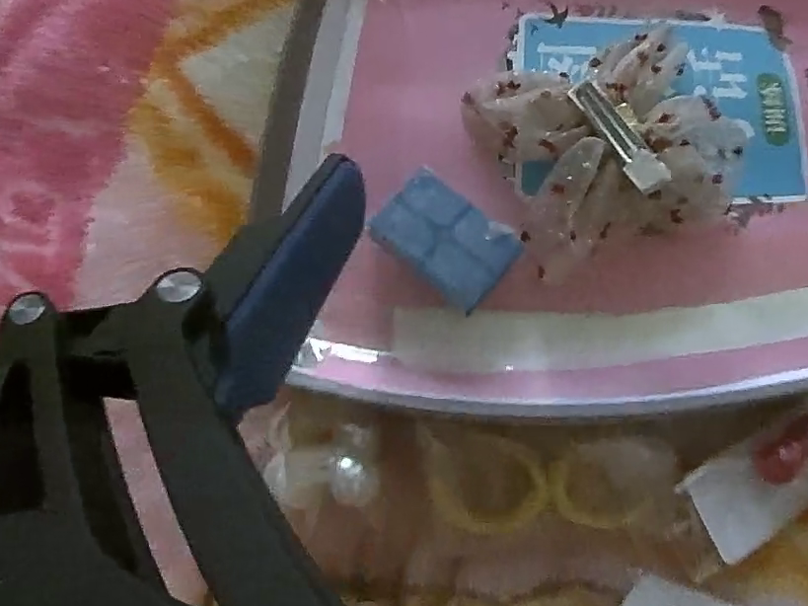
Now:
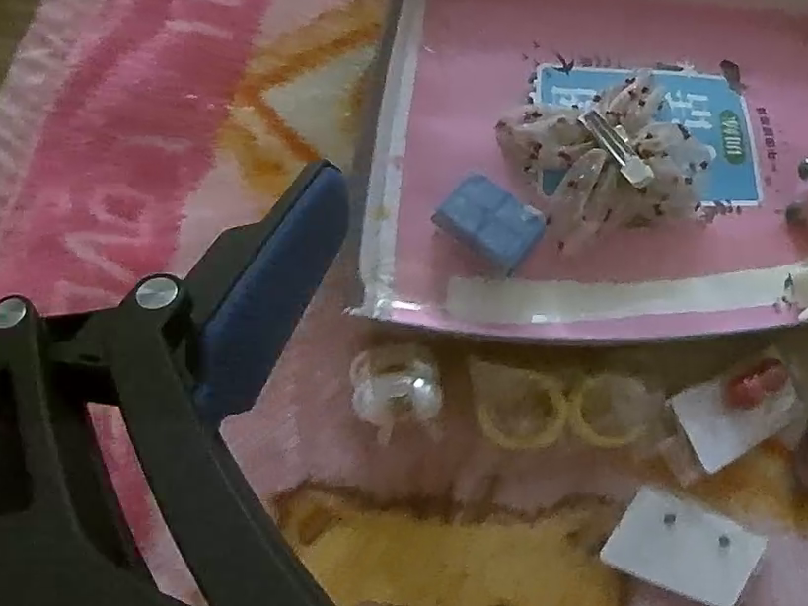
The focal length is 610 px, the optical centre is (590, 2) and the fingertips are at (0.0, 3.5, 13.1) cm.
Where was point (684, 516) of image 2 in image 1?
out of view
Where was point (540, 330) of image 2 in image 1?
[510, 387]
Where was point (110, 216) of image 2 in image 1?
[16, 219]
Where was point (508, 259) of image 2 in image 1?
[467, 294]
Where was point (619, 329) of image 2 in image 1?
[616, 382]
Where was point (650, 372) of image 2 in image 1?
[658, 431]
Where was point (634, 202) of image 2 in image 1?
[643, 209]
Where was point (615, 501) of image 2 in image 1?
[608, 589]
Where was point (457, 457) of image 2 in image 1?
[408, 537]
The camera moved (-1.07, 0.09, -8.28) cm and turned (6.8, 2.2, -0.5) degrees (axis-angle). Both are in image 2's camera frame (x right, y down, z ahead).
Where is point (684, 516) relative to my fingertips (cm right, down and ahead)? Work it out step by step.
In image 1: out of view, so can't triangulate
Depth ≈ 18.0 cm
Right of the camera ≈ 3.8 cm
Down from the camera ≈ 21.0 cm
Offset = (right, down, depth) − fingertips = (3.8, 21.0, 18.0) − (0.0, 3.5, 13.1) = (3.8, 17.5, 4.9) cm
Between the fingers? no
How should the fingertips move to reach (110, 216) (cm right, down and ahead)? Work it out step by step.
In image 1: (16, 219)
Lens distortion: too large to triangulate
Depth ≈ 21.8 cm
Right of the camera ≈ -23.9 cm
Down from the camera ≈ 10.7 cm
Offset = (right, down, depth) − fingertips = (-23.9, 10.7, 21.8) − (0.0, 3.5, 13.1) = (-23.9, 7.2, 8.7) cm
Between the fingers? no
